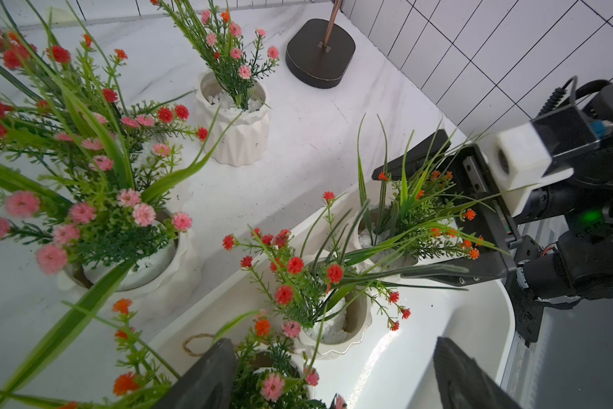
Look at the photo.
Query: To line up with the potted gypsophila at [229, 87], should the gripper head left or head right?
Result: left
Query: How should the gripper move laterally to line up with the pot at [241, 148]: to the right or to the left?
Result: left
